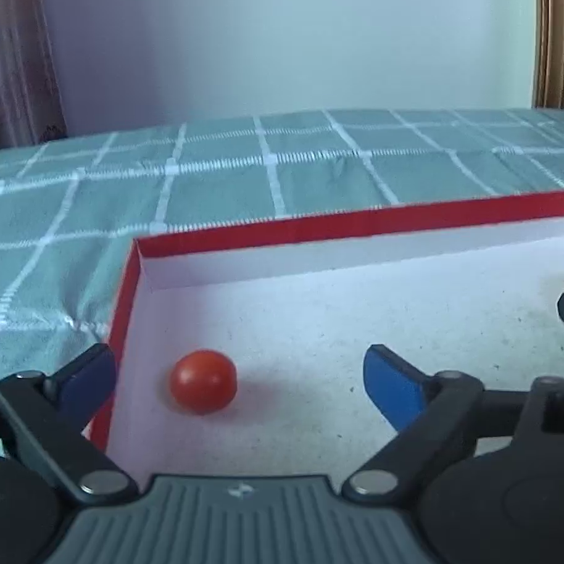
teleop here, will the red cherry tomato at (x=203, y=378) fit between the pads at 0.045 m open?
Yes.

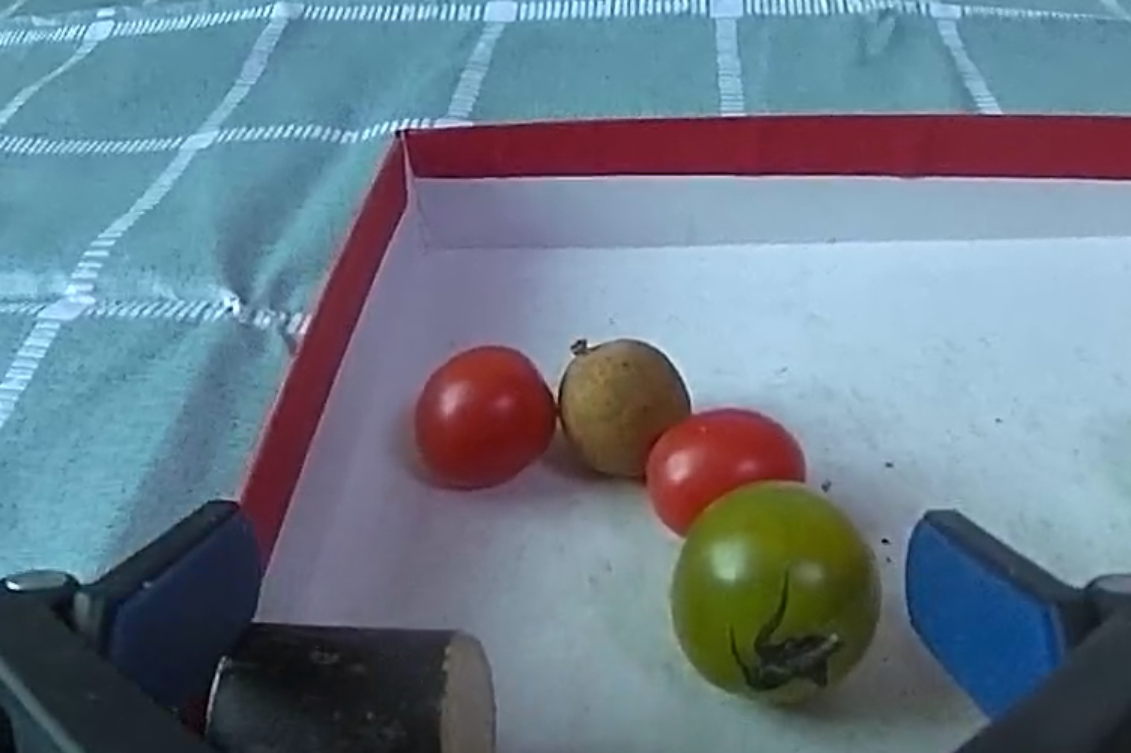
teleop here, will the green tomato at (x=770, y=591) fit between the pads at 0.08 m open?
Yes.

